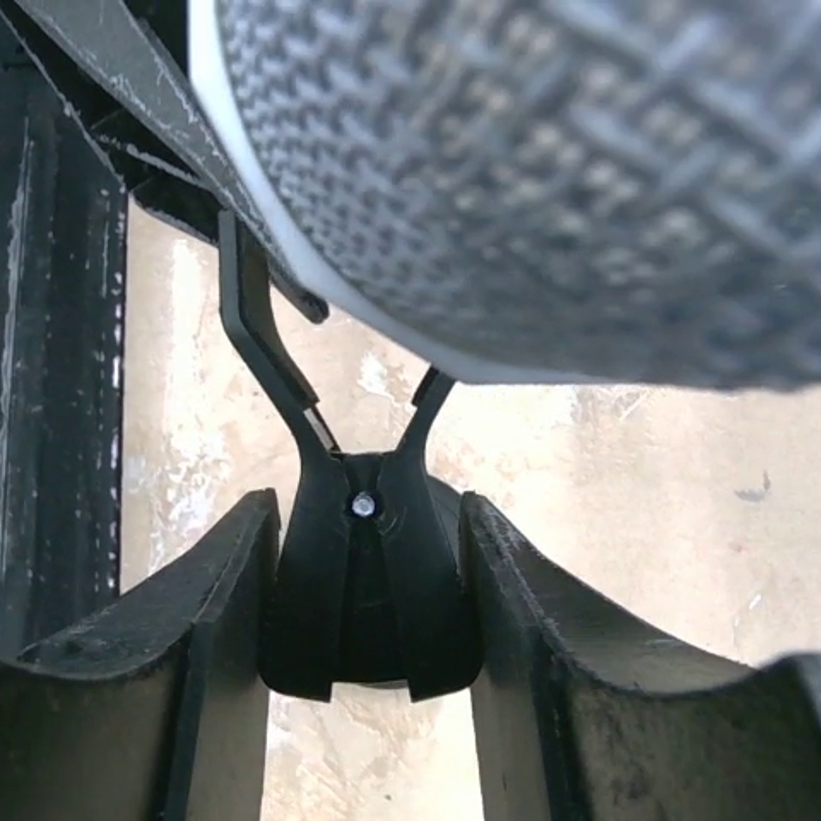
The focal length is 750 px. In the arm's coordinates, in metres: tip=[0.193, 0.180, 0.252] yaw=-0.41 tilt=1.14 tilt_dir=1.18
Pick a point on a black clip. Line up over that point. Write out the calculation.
Black clip: pixel (372, 623)
Where the gripper would land: (368, 552)
Offset right in the image: about 0.002 m
Offset up in the image: about -0.015 m
Image right, in the arm's axes = (cos(yaw), sin(yaw)) = (cos(-0.41), sin(-0.41)) = (0.917, -0.399)
Image up, in the arm's axes = (-sin(yaw), cos(yaw)) = (0.399, 0.917)
Move = offset right * image right + offset up * image up = 0.002 * (0.917, -0.399) + (-0.015) * (0.399, 0.917) = (-0.004, -0.015) m
Goal = tip + move = (0.193, 0.180) + (-0.004, -0.015) = (0.189, 0.165) m
Length of the move = sqrt((-0.004)^2 + (-0.015)^2) = 0.016 m
Lined up before moving (within 0.02 m)? 0.016 < 0.02, so yes
